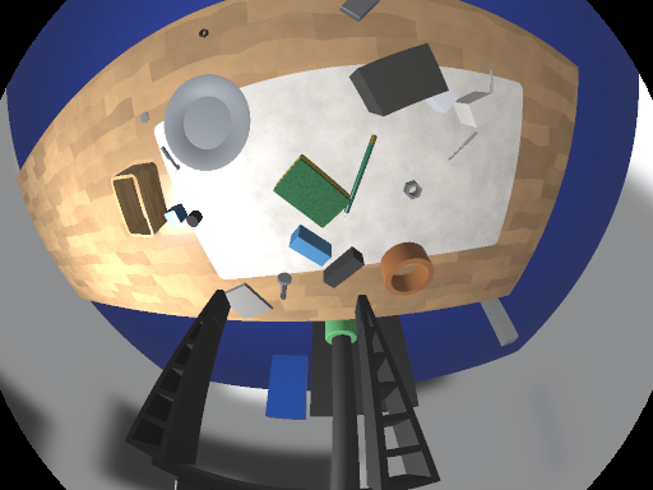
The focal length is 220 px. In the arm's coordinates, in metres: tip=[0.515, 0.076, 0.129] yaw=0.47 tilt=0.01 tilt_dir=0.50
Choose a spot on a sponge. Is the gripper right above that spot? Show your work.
Sponge: at (311, 192)
Spot straight below the gripper: (308, 181)
Error right in the picture ≈ 0.004 m
Error up in the picture ≈ -0.017 m
Picture right, in the arm's axes = (cos(yaw), sin(yaw)) = (cos(0.47), sin(0.47)) = (0.892, 0.453)
Picture up, in the arm's axes = (-sin(yaw), cos(yaw)) = (-0.453, 0.892)
Move = error right × picture right + error up × picture up = 0.004 × (0.892, 0.453) + (-0.017) × (-0.453, 0.892) = (0.011, -0.013) m
Goal = tip + move = (0.515, 0.076) + (0.011, -0.013) = (0.526, 0.063) m
Length of the move = √(0.011² + (-0.013)²) = 0.017 m
Lined up (within 0.02 m)? 0.017 < 0.02, so yes
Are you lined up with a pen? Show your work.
Pen: at (361, 172)
Spot straight below the gripper: (308, 181)
Error right in the picture ≈ 0.077 m
Error up in the picture ≈ 0.008 m
Picture right, in the arm's axes = (cos(yaw), sin(yaw)) = (cos(0.47), sin(0.47)) = (0.892, 0.453)
Picture up, in the arm's axes = (-sin(yaw), cos(yaw)) = (-0.453, 0.892)
Move = error right × picture right + error up × picture up = 0.077 × (0.892, 0.453) + 0.008 × (-0.453, 0.892) = (0.065, 0.042) m
Goal = tip + move = (0.515, 0.076) + (0.065, 0.042) = (0.580, 0.118) m
Length of the move = √(0.065² + 0.042²) = 0.077 m
Lined up (within 0.02 m)? 0.077 ≥ 0.02, so no
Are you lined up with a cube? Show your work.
Cube: at (443, 101)
Spot straight below the gripper: (308, 181)
Error right in the picture ≈ 0.177 m
Error up in the picture ≈ 0.131 m
Picture right, in the arm's axes = (cos(yaw), sin(yaw)) = (cos(0.47), sin(0.47)) = (0.892, 0.453)
Picture up, in the arm's axes = (-sin(yaw), cos(yaw)) = (-0.453, 0.892)
Move = error right × picture right + error up × picture up = 0.177 × (0.892, 0.453) + 0.131 × (-0.453, 0.892) = (0.099, 0.197) m
Goal = tip + move = (0.515, 0.076) + (0.099, 0.197) = (0.614, 0.273) m
Length of the move = √(0.099² + 0.197²) = 0.220 m
Lined up (within 0.02 m)? 0.220 ≥ 0.02, so no
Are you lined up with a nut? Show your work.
Nut: at (415, 193)
Spot straight below the gripper: (308, 181)
Error right in the picture ≈ 0.170 m
Error up in the picture ≈ -0.021 m
Picture right, in the arm's axes = (cos(yaw), sin(yaw)) = (cos(0.47), sin(0.47)) = (0.892, 0.453)
Picture up, in the arm's axes = (-sin(yaw), cos(yaw)) = (-0.453, 0.892)
Move = error right × picture right + error up × picture up = 0.170 × (0.892, 0.453) + (-0.021) × (-0.453, 0.892) = (0.161, 0.058) m
Goal = tip + move = (0.515, 0.076) + (0.161, 0.058) = (0.676, 0.134) m
Length of the move = √(0.161² + 0.058²) = 0.171 m
Lined up (within 0.02 m)? 0.171 ≥ 0.02, so no
